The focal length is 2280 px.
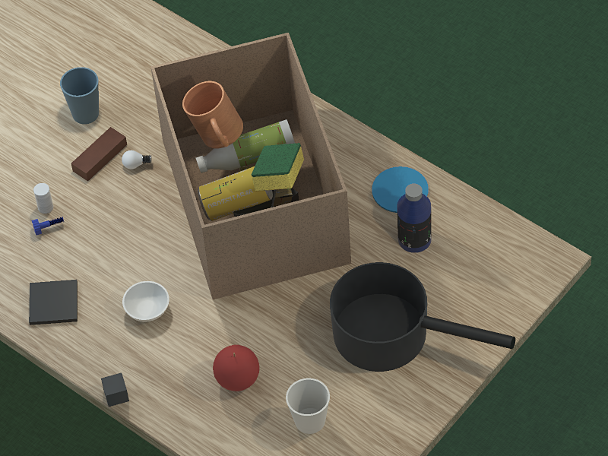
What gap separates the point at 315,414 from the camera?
3.848m

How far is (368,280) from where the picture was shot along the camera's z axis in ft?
13.254

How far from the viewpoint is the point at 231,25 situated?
5446mm

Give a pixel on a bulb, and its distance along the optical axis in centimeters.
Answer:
[134, 159], 424.9 centimeters

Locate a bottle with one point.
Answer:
(246, 148)

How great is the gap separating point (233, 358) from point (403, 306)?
0.336 metres

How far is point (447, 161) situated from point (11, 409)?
1.137 m

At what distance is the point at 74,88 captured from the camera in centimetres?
433.1

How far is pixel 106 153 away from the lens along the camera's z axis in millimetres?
4268

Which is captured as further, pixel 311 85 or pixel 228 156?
pixel 311 85

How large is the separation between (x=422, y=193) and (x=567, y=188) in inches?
38.72

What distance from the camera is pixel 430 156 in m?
5.184

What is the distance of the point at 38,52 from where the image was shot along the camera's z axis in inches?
175.41

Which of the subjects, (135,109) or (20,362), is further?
(20,362)

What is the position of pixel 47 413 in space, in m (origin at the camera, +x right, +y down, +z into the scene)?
(-0.544, 0.393, 4.834)

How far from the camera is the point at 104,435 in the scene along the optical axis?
4.795 meters

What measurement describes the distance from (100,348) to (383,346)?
51.4cm

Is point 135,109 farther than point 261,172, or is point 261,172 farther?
point 135,109

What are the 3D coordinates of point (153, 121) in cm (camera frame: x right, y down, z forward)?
(-28.6, -20.2, 433.8)
